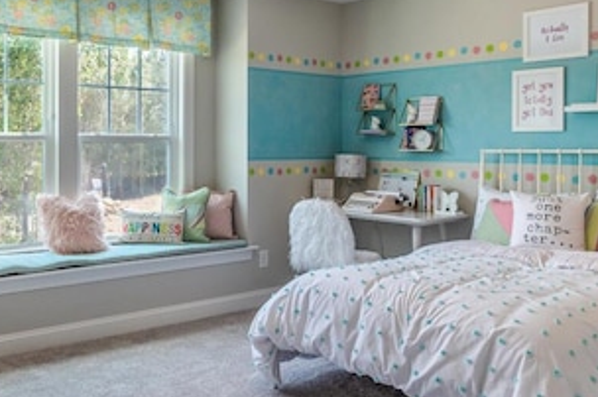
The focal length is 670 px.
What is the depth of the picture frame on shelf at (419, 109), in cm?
468.8
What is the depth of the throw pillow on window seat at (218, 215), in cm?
479.7
